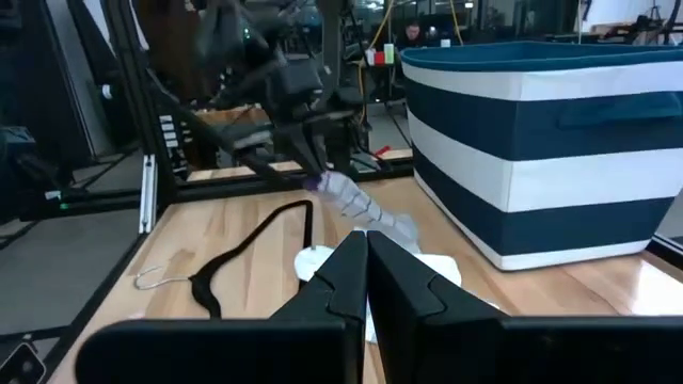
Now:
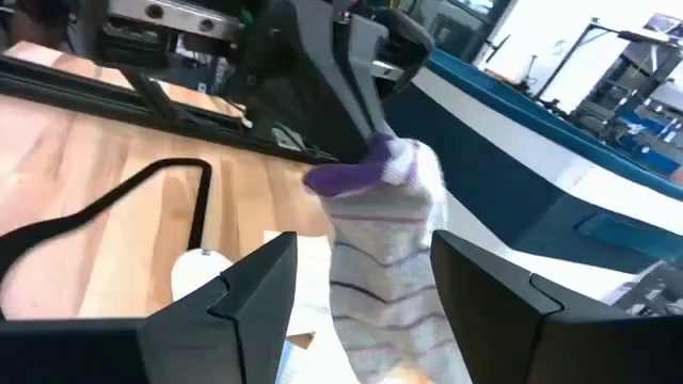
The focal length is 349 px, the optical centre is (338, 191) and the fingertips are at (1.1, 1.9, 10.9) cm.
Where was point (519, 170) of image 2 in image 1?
[481, 101]
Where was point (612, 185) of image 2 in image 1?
[556, 79]
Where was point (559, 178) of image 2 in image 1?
[509, 93]
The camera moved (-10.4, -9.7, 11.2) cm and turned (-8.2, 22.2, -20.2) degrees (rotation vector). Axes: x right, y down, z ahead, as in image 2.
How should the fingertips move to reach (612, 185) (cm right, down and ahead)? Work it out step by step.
Same point in image 1: (556, 79)
Lens distortion: small
Without the rotation = (556, 79) rotated by (8.2, -22.2, 20.2) degrees = (434, 97)
Disparity in x = 434 − 612 = -178 px
Pixels from centre = 434 − 338 = 96 px
Depth = (focal length × move right − pixels from centre × move ahead) ÷ disparity = (349 × (-10.4) − 96 × 11.2) ÷ (-178) = (-3629.6 − 1075.2) ÷ (-178) = -4704.8 ÷ (-178) = 26.4 cm
Right of the camera ≈ 21.0 cm
Down from the camera ≈ -0.5 cm
Offset = (right, down, depth) − fingertips = (21.0, -0.5, 26.4) − (1.1, 1.9, 10.9) = (19.9, -2.4, 15.5) cm
Between the fingers? no
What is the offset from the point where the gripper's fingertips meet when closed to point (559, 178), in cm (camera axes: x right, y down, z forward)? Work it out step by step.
Same point in image 1: (509, 93)
Lens distortion: small
Without the rotation = (509, 93) rotated by (8.2, -22.2, 20.2) degrees = (396, 91)
Disparity in x = 396 − 559 = -163 px
Pixels from centre = 396 − 338 = 58 px
Depth = (focal length × move right − pixels from centre × move ahead) ÷ disparity = (349 × (-10.4) − 58 × 11.2) ÷ (-163) = (-3629.6 − 649.6) ÷ (-163) = -4279.2 ÷ (-163) = 26.3 cm
Right of the camera ≈ 16.9 cm
Down from the camera ≈ -1.0 cm
Offset = (right, down, depth) − fingertips = (16.9, -1.0, 26.3) − (1.1, 1.9, 10.9) = (15.8, -2.9, 15.4) cm
Between the fingers? no
